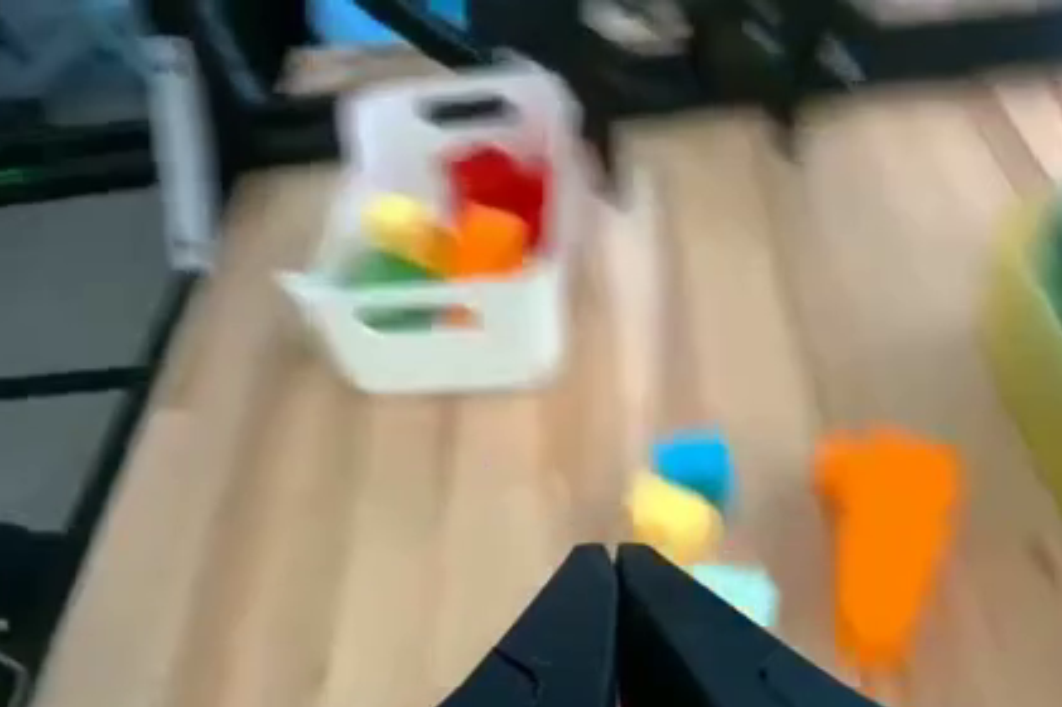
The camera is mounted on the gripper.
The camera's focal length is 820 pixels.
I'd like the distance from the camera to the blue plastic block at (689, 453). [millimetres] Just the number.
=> 361
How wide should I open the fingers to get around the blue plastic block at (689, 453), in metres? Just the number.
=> 0.034
